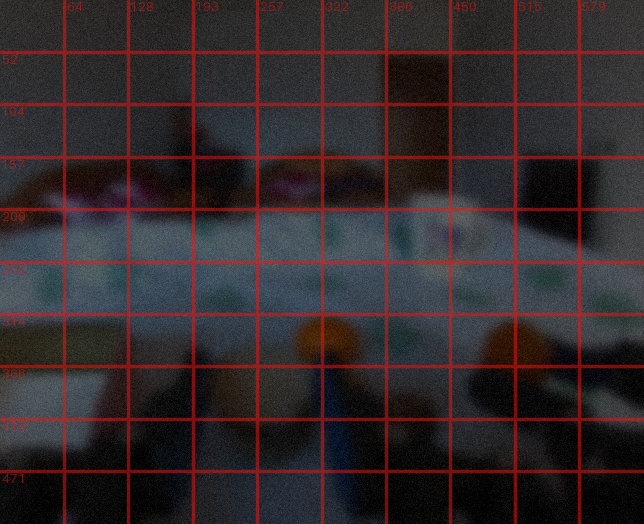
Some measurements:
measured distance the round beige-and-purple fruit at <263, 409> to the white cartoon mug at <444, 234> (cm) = 42
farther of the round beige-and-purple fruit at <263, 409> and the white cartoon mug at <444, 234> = white cartoon mug
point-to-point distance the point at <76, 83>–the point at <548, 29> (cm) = 389
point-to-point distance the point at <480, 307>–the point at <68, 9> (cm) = 382
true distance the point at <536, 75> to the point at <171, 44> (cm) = 422
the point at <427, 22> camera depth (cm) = 393
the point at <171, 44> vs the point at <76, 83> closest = point at <76, 83>
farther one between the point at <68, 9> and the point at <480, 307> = point at <68, 9>
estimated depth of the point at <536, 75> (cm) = 239
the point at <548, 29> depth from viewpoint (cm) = 203
